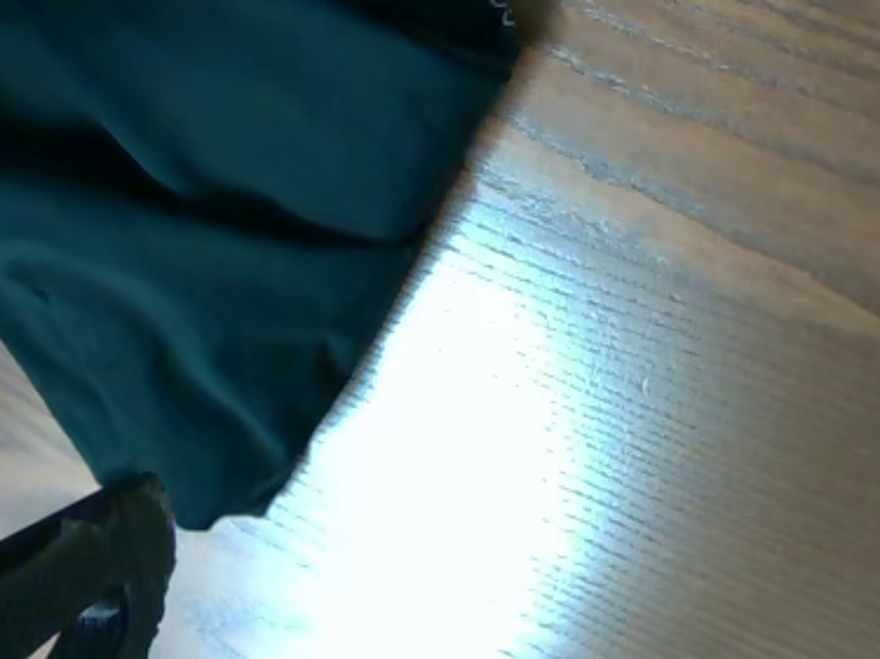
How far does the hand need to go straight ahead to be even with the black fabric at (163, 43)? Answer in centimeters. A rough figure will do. 18 centimeters
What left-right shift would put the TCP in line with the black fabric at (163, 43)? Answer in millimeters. left: 125 millimeters
